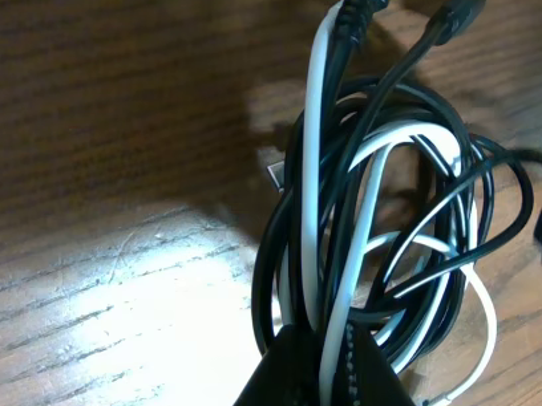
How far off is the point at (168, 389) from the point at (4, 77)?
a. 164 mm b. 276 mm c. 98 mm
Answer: c
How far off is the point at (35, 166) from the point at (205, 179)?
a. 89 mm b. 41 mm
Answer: b
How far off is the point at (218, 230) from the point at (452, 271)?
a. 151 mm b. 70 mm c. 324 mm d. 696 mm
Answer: b
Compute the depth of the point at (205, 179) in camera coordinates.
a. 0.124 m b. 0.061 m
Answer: a
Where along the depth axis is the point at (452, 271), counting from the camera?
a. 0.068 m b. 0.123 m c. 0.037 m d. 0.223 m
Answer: b
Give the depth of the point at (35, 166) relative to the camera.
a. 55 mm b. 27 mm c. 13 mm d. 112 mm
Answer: d
